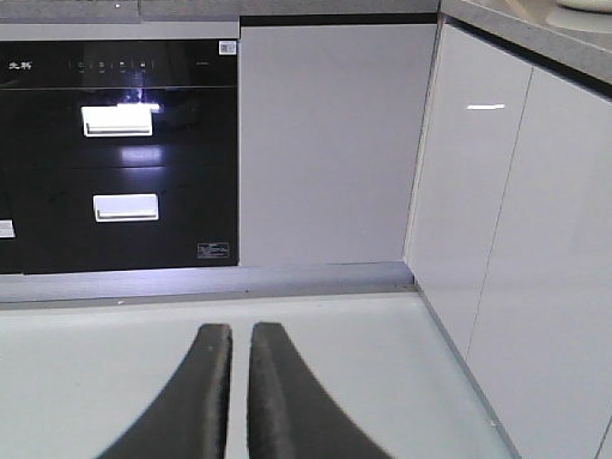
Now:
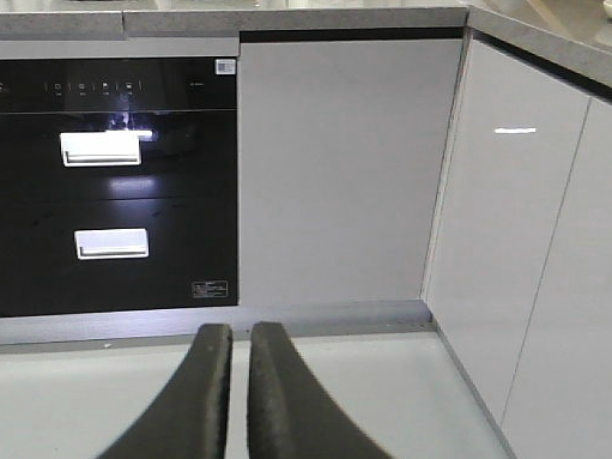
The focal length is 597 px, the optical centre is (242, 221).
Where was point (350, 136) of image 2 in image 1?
[338, 110]
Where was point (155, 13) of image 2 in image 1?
[166, 0]
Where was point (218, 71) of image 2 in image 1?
[221, 51]
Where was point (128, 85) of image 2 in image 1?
[142, 64]
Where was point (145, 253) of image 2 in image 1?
[155, 216]
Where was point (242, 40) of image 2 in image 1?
[242, 24]
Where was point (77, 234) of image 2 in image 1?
[95, 198]
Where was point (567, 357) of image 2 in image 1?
[515, 288]
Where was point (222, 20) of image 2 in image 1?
[224, 6]
